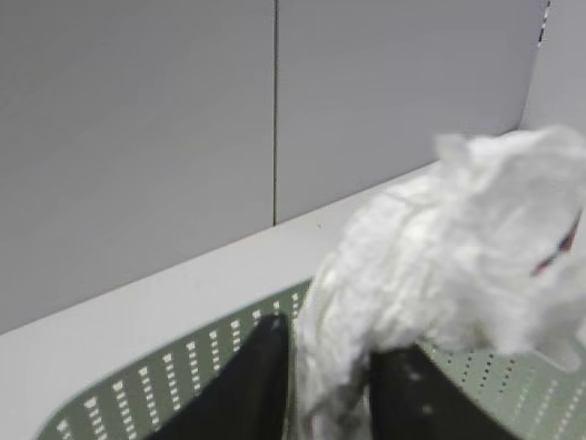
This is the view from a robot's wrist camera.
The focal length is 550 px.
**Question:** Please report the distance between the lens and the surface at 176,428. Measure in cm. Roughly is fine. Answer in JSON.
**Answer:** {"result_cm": 8}

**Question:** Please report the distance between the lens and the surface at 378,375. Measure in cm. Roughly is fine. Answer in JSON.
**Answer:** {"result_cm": 10}

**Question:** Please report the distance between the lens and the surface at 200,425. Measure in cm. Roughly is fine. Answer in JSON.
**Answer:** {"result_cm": 8}

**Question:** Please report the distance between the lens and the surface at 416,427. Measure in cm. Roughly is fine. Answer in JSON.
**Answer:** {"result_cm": 8}

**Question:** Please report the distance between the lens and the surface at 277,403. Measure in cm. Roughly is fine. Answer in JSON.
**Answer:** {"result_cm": 10}

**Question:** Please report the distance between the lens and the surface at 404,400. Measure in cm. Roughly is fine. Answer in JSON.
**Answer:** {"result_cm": 8}

